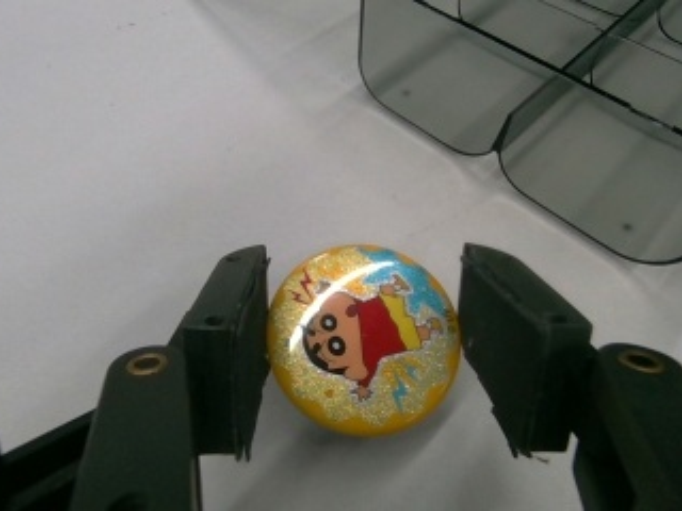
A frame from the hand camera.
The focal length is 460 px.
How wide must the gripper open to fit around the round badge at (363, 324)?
Around 3.7 cm across.
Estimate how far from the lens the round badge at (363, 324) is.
Its depth is about 8.9 cm.
